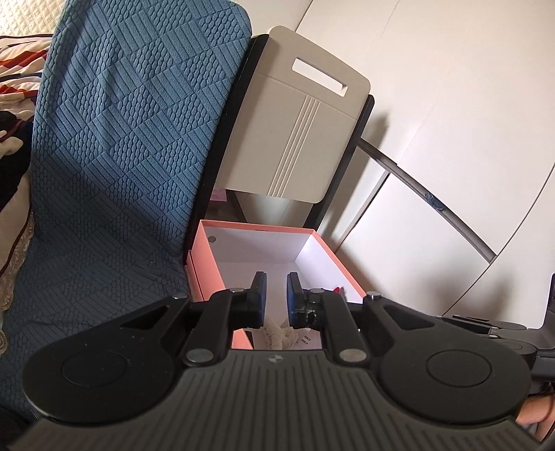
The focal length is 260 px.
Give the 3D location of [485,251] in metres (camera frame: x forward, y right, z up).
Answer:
(0.422, 0.451, -0.073)

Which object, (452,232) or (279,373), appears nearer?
(279,373)

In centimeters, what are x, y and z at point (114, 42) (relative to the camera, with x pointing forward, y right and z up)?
(28.4, -26.0, 28.1)

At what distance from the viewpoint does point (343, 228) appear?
76.0cm

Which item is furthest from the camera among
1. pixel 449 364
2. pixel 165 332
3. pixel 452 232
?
pixel 452 232

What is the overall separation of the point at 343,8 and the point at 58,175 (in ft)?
4.06

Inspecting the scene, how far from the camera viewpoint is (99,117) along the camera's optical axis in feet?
1.11

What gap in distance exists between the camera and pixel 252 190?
54.6 centimetres

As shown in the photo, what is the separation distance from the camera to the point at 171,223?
0.50 metres

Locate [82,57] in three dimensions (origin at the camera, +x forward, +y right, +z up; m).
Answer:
(0.269, -0.314, 0.259)

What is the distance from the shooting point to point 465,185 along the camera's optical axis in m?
0.47

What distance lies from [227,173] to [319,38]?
3.136 feet

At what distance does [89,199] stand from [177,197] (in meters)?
0.18

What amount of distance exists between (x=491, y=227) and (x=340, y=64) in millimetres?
480

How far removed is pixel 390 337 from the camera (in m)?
0.07

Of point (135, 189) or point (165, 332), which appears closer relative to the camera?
point (165, 332)

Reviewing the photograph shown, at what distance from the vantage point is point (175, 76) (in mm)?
363

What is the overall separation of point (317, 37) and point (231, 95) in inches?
36.41

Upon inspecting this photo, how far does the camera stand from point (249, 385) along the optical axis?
0.05m

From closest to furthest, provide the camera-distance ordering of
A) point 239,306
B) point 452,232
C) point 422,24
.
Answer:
point 239,306, point 452,232, point 422,24

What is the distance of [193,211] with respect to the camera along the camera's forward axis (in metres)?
0.51

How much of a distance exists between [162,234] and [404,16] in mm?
984

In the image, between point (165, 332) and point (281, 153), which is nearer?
point (165, 332)
